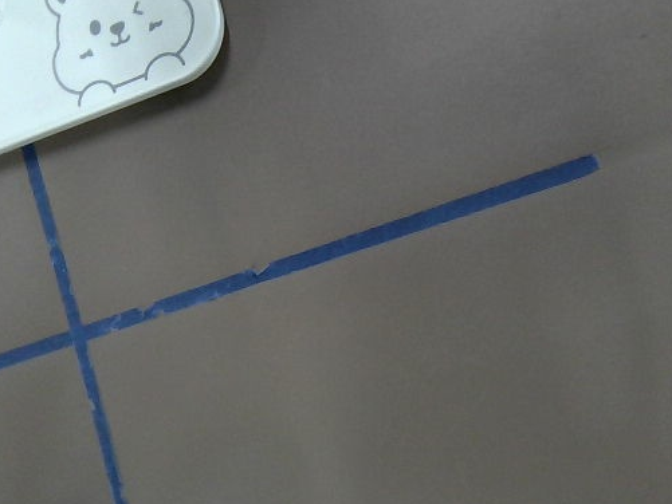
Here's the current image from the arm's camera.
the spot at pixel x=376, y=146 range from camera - 343 mm.
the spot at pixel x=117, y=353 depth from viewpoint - 392 mm.
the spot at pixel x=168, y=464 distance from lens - 380 mm.
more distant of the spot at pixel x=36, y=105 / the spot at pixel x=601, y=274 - The spot at pixel x=36, y=105.
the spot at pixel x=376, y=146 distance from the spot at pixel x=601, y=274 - 136 mm.
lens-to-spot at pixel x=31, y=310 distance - 412 mm.
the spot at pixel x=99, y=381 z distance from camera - 395 mm.
